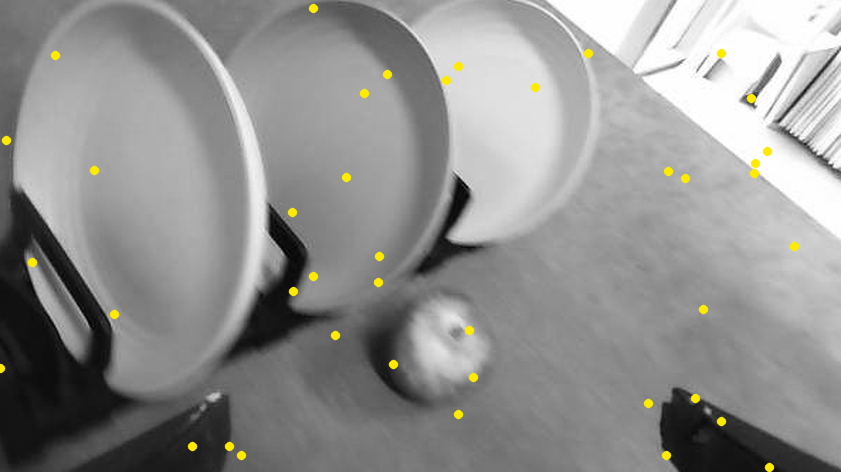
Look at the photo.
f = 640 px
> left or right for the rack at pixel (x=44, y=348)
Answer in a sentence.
Pretty sure it's left.
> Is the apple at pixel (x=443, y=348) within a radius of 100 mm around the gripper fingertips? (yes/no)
no
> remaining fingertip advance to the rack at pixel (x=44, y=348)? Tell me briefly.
207 mm from the fingertips.
